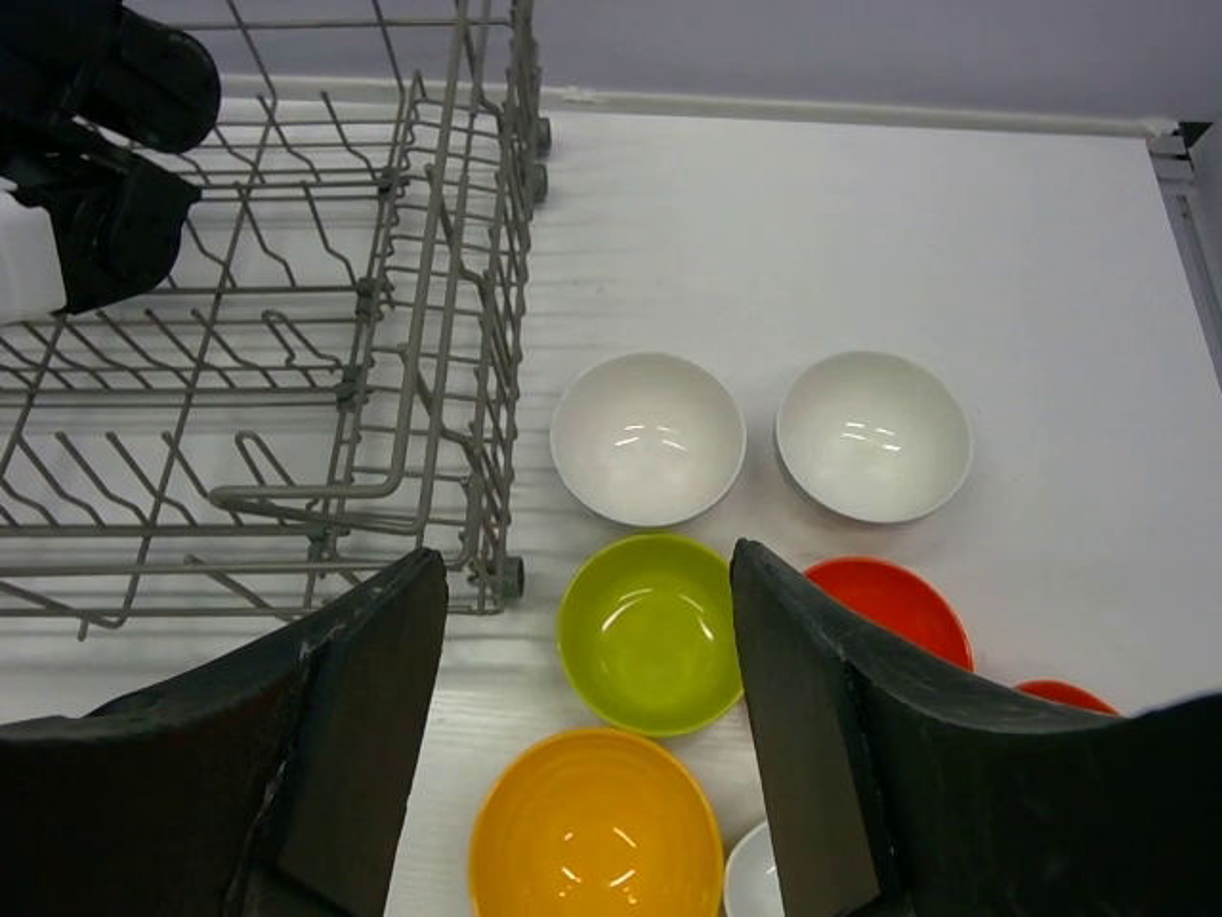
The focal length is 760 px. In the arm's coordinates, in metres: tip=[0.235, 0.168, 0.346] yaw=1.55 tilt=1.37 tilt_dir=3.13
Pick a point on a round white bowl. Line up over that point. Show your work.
Round white bowl: pixel (753, 889)
Spot straight below the gripper: (631, 755)
Offset right in the image ≈ 0.061 m
Offset up in the image ≈ -0.064 m
Image right, in the arm's axes = (cos(yaw), sin(yaw)) = (cos(1.55), sin(1.55)) = (0.021, 1.000)
Image up, in the arm's axes = (-sin(yaw), cos(yaw)) = (-1.000, 0.021)
Move = offset right × image right + offset up × image up = 0.061 × (0.021, 1.000) + (-0.064) × (-1.000, 0.021) = (0.065, 0.060) m
Target = tip + move = (0.235, 0.168) + (0.065, 0.060) = (0.300, 0.228) m
Length of the move = √(0.065² + 0.060²) = 0.088 m
Lined up already (within 0.02 m)? 0.088 ≥ 0.02, so no
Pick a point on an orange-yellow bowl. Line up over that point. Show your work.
Orange-yellow bowl: pixel (596, 826)
Spot straight below the gripper: (631, 755)
Offset right in the image ≈ -0.019 m
Offset up in the image ≈ -0.033 m
Image right, in the arm's axes = (cos(yaw), sin(yaw)) = (cos(1.55), sin(1.55)) = (0.021, 1.000)
Image up, in the arm's axes = (-sin(yaw), cos(yaw)) = (-1.000, 0.021)
Move = offset right × image right + offset up × image up = -0.019 × (0.021, 1.000) + (-0.033) × (-1.000, 0.021) = (0.033, -0.020) m
Target = tip + move = (0.235, 0.168) + (0.033, -0.020) = (0.268, 0.148) m
Length of the move = √(0.033² + (-0.020)²) = 0.039 m
Lined up already (within 0.02 m)? 0.039 ≥ 0.02, so no
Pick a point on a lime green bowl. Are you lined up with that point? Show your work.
Lime green bowl: pixel (646, 612)
Spot straight below the gripper: (631, 755)
Offset right in the image ≈ 0.009 m
Offset up in the image ≈ 0.084 m
Image right, in the arm's axes = (cos(yaw), sin(yaw)) = (cos(1.55), sin(1.55)) = (0.021, 1.000)
Image up, in the arm's axes = (-sin(yaw), cos(yaw)) = (-1.000, 0.021)
Move = offset right × image right + offset up × image up = 0.009 × (0.021, 1.000) + 0.084 × (-1.000, 0.021) = (-0.084, 0.011) m
Target = tip + move = (0.235, 0.168) + (-0.084, 0.011) = (0.151, 0.179) m
Length of the move = √((-0.084)² + 0.011²) = 0.085 m
Lined up (within 0.02 m)? 0.085 ≥ 0.02, so no
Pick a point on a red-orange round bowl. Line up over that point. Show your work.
Red-orange round bowl: pixel (881, 591)
Spot straight below the gripper: (631, 755)
Offset right in the image ≈ 0.146 m
Offset up in the image ≈ 0.088 m
Image right, in the arm's axes = (cos(yaw), sin(yaw)) = (cos(1.55), sin(1.55)) = (0.021, 1.000)
Image up, in the arm's axes = (-sin(yaw), cos(yaw)) = (-1.000, 0.021)
Move = offset right × image right + offset up × image up = 0.146 × (0.021, 1.000) + 0.088 × (-1.000, 0.021) = (-0.085, 0.148) m
Target = tip + move = (0.235, 0.168) + (-0.085, 0.148) = (0.150, 0.316) m
Length of the move = √((-0.085)² + 0.148²) = 0.171 m
Lined up already (within 0.02 m)? 0.171 ≥ 0.02, so no
